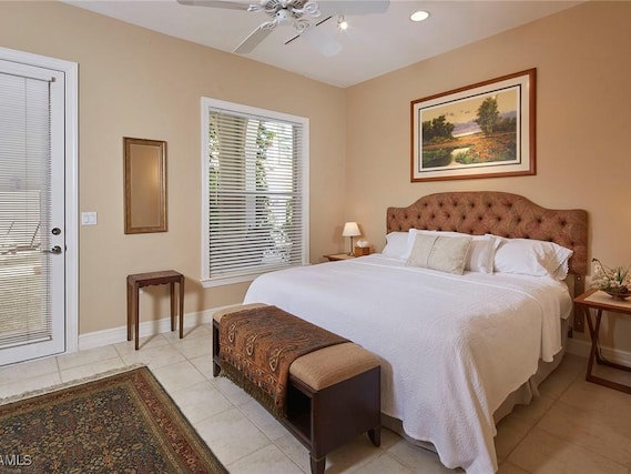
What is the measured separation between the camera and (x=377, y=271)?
10.1 ft

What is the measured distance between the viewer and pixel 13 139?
8.85 ft

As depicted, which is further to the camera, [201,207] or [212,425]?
[201,207]

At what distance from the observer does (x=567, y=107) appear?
10.0 feet

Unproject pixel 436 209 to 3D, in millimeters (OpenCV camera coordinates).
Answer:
(1335, -306, 3916)

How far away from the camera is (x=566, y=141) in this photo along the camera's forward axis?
121 inches

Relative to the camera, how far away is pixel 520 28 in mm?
3288

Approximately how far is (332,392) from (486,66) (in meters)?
3.49

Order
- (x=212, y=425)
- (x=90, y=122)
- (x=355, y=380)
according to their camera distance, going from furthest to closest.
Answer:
(x=90, y=122) → (x=212, y=425) → (x=355, y=380)

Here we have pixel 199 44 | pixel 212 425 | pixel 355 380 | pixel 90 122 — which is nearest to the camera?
pixel 355 380

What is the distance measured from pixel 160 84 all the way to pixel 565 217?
3863 millimetres

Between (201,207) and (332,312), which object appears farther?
(201,207)

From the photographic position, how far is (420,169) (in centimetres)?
411

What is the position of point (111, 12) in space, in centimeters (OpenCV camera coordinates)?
(-177, -194, 302)

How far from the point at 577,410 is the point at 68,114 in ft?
14.1

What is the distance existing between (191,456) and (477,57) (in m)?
4.13

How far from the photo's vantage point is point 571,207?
3.06 m

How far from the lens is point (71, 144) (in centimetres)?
292

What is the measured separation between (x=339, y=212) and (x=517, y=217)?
91.7 inches

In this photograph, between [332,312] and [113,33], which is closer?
[332,312]

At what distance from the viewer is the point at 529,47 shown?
3.25 meters

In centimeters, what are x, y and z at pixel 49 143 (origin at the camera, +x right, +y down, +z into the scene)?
(-218, -76, 285)

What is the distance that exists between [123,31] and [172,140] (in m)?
1.00
